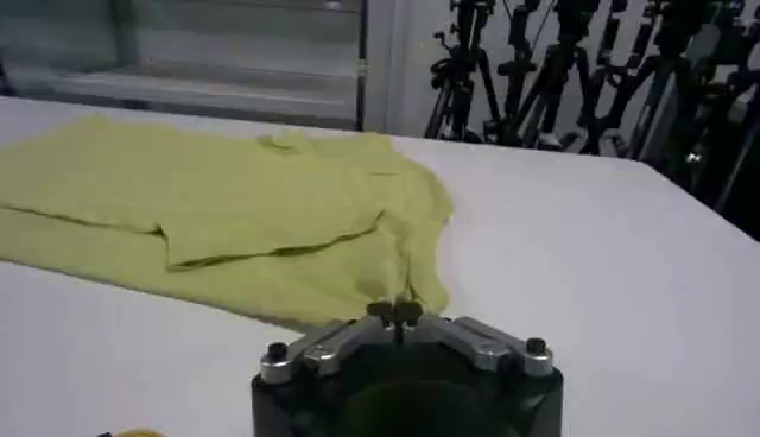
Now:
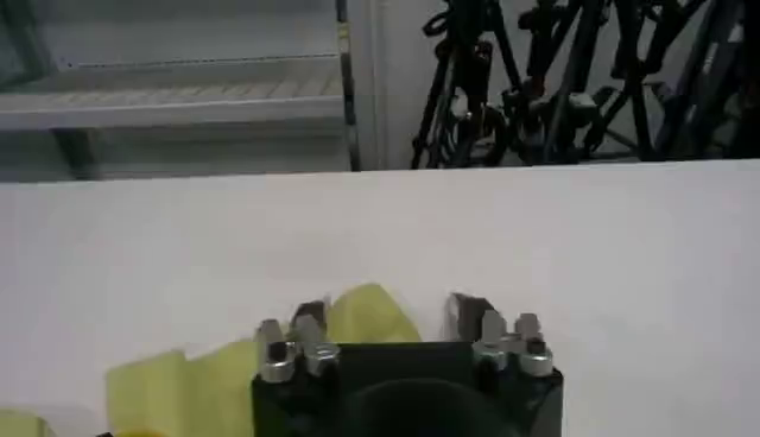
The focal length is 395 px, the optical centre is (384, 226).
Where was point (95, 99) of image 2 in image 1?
[167, 83]
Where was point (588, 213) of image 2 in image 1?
[473, 161]
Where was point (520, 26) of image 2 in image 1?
[498, 72]
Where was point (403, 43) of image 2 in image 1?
[414, 78]
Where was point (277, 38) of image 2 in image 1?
[313, 59]
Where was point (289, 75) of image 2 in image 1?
[317, 87]
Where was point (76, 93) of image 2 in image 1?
[152, 77]
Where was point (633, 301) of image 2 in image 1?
[469, 189]
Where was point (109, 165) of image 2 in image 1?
hidden
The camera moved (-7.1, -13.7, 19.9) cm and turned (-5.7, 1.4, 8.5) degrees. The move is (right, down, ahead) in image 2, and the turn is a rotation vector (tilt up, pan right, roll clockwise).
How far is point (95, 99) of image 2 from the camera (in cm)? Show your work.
Match in image 1: (167, 83)
Lens distortion: small
With the camera's turn undone = (167, 83) rotated by (5.7, -1.4, -8.5) degrees = (123, 71)
Disparity in x = 123 - 95 = 28 px
Pixels from centre = 123 - 384 = -261 px
Depth = (focal length * move right - pixels from centre * move ahead) / disparity = (395 * (-7.1) - (-261) * 19.9) / 28 = (-2804.5 - (-5193.9)) / 28 = 2389.4 / 28 = 85.3 cm
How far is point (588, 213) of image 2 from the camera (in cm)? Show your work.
Match in image 1: (473, 161)
Lens distortion: small
With the camera's turn undone = (473, 161) rotated by (5.7, -1.4, -8.5) degrees = (451, 108)
Disparity in x = 451 - 588 = -137 px
Pixels from centre = 451 - 384 = 67 px
Depth = (focal length * move right - pixels from centre * move ahead) / disparity = (395 * (-7.1) - 67 * 19.9) / (-137) = (-2804.5 - 1333.3) / (-137) = -4137.8 / (-137) = 30.2 cm
